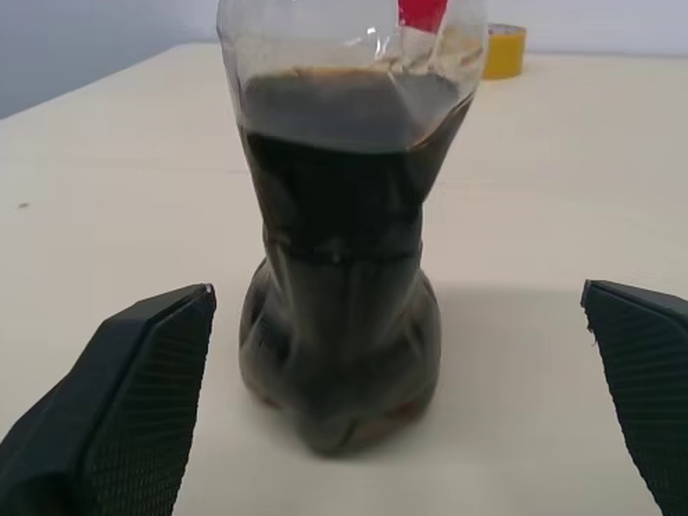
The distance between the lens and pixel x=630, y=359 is three inches.
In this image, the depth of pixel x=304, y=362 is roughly five inches.
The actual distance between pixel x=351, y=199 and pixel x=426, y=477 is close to three inches.
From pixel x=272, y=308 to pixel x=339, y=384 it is one inch.
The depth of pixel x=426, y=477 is five inches.
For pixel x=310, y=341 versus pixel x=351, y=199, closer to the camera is pixel x=351, y=199.
